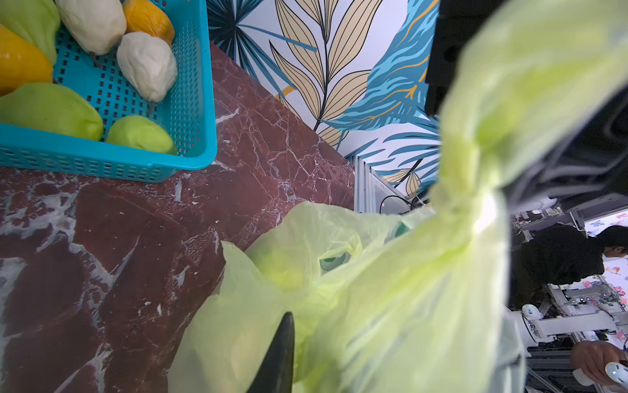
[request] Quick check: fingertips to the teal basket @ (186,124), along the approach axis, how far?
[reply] Approx. 25.3 centimetres.
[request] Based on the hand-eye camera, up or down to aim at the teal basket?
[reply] Up, as the camera sees it.
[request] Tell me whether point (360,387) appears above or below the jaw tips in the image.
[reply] In the image, point (360,387) is below the jaw tips.
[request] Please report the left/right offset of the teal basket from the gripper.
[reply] Just about 17.6 centimetres left.
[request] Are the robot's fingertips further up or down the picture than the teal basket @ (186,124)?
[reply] The robot's fingertips are further down in the picture.
